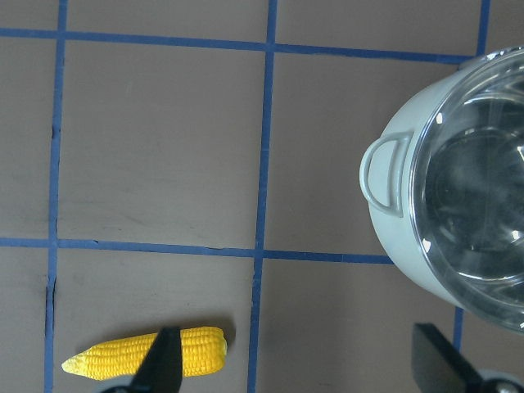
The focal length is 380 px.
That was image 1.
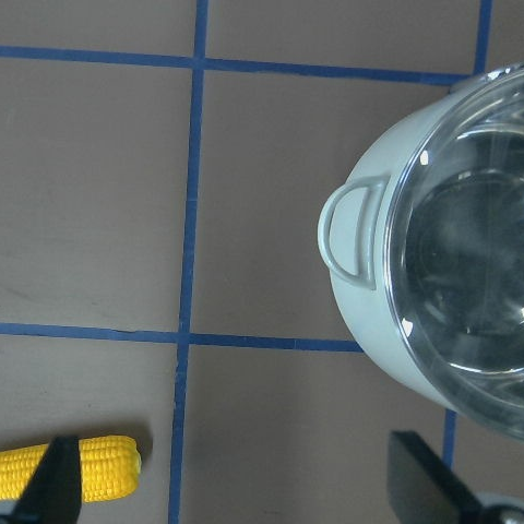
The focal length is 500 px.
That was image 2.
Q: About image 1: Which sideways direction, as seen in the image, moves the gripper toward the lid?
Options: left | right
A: right
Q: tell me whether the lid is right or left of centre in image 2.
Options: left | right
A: right
